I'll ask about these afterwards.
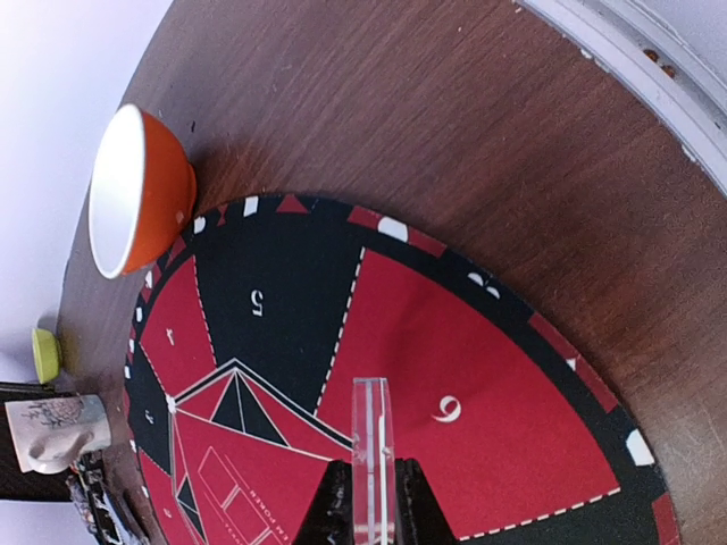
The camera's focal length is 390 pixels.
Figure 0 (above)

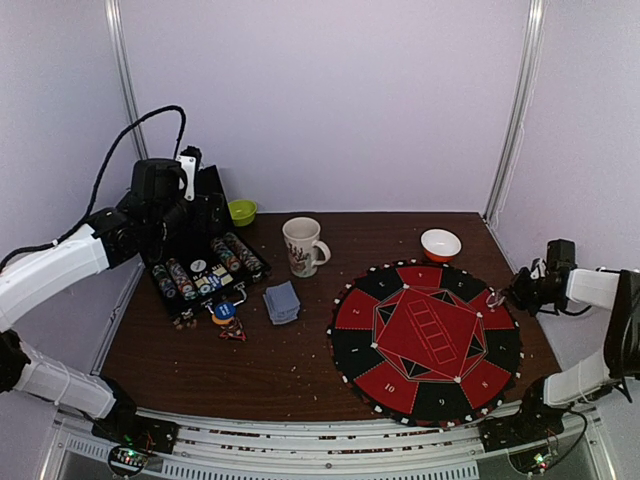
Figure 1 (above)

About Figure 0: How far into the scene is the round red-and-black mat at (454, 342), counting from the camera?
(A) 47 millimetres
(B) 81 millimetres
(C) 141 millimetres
C
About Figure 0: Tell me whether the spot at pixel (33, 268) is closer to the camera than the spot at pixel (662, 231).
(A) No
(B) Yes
A
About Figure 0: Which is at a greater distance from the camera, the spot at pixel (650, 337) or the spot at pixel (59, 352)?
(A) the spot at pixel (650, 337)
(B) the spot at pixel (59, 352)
B
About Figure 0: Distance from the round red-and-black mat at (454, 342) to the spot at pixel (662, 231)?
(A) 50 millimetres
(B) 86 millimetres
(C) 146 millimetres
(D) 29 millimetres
B
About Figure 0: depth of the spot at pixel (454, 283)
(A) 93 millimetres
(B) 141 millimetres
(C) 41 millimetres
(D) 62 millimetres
B
